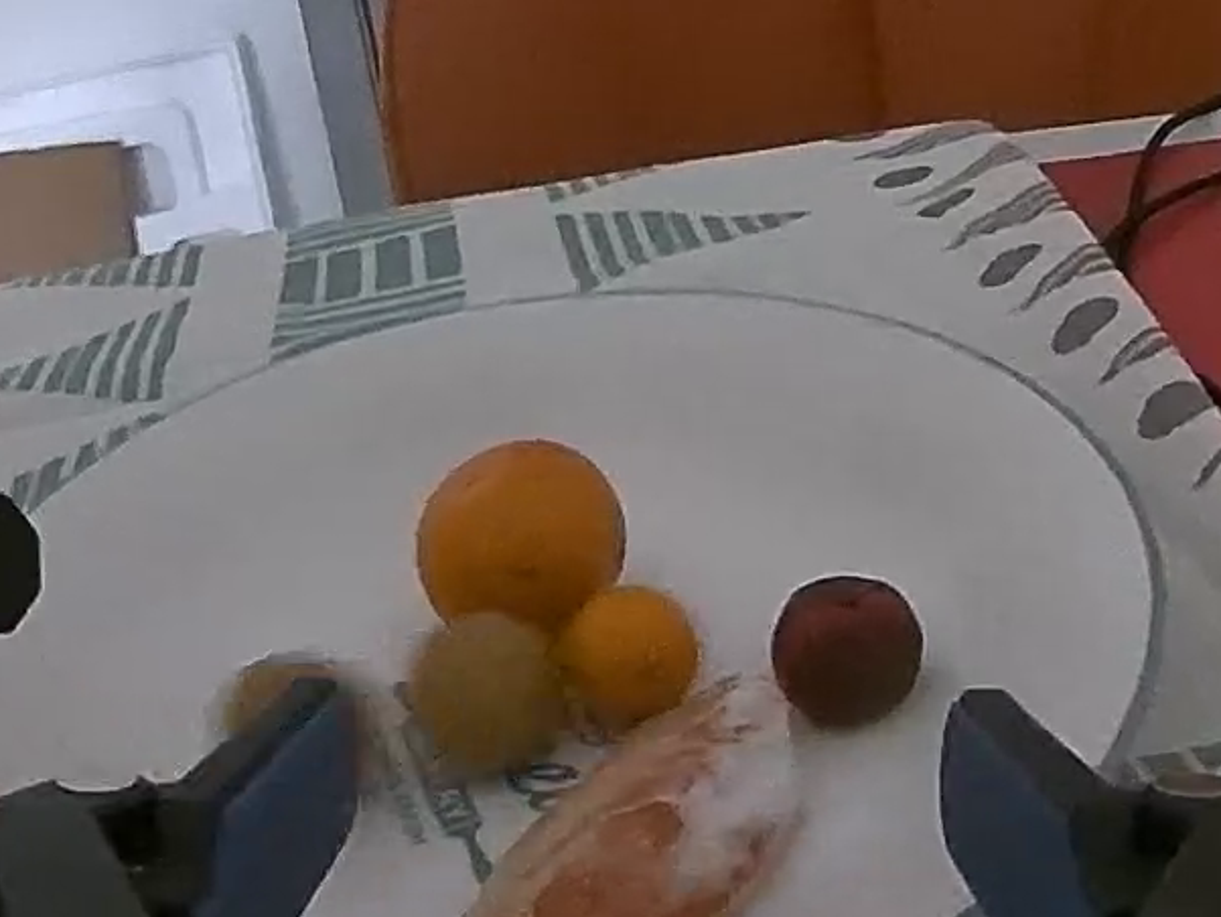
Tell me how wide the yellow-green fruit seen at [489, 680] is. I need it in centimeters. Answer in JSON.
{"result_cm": 2.5}
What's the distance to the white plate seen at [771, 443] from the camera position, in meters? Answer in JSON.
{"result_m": 0.296}
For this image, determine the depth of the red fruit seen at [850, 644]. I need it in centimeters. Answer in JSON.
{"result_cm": 23.9}
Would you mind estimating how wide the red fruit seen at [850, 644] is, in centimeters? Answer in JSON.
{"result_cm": 2.5}
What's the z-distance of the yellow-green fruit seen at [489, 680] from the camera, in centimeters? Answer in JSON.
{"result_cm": 24.0}
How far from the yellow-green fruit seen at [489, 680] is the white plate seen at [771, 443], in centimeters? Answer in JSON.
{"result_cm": 8.3}
